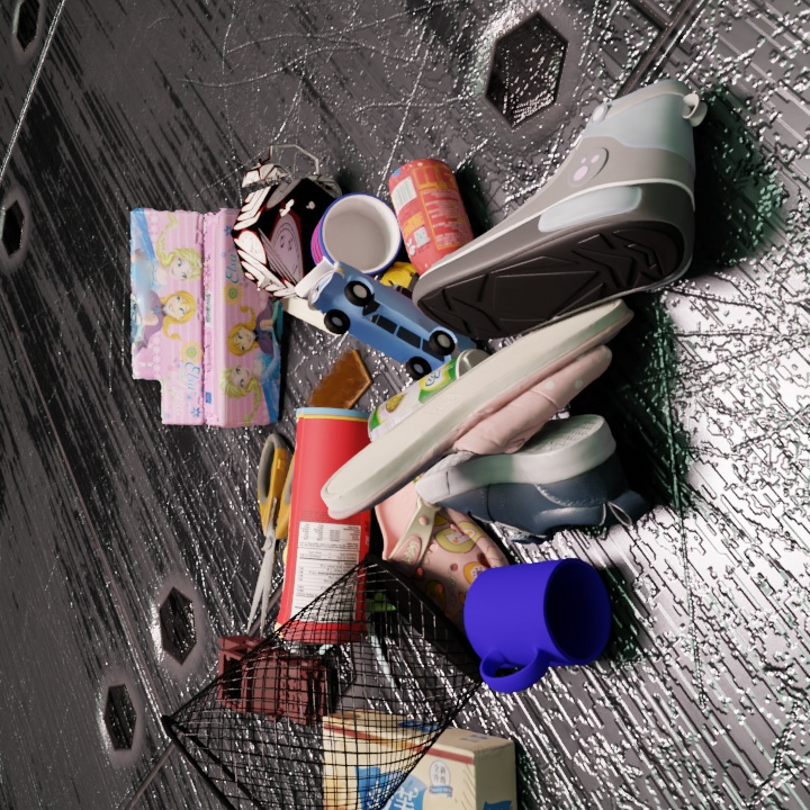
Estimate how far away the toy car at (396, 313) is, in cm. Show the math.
Edges: (304, 278), (451, 360)
Physical size parallel to the image plane: about 14.7 cm
Size in pixels = sqrt((451 - 304)^2 + (360 - 278)^2) = 168 px
Focal length: about 1030 px
Distance from the camera = focal length * physical size / size in pixels = 1030 * 14.7 / 168 = 90.1 cm
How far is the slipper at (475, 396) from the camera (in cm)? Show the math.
Edges: (326, 506), (617, 300)
Physical size parallel to the image plane: about 26.7 cm
Size in pixels = sqrt((617 - 326)^2 + (506 - 300)^2) = 357 px
Distance from the camera = focal length * physical size / size in pixels = 1030 * 26.7 / 357 = 77.0 cm
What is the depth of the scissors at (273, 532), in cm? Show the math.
Edges: (278, 434), (260, 631)
Physical size parallel to the image plane: about 20.7 cm
Size in pixels = sqrt((278 - 260)^2 + (631 - 434)^2) = 198 px
Distance from the camera = focal length * physical size / size in pixels = 1030 * 20.7 / 198 = 107.7 cm
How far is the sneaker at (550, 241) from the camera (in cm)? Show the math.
Edges: (459, 334), (704, 100)
Physical size parallel to the image plane: about 25.9 cm
Size in pixels = sqrt((704 - 459)^2 + (334 - 100)^2) = 339 px
Distance from the camera = focal length * physical size / size in pixels = 1030 * 25.9 / 339 = 78.7 cm
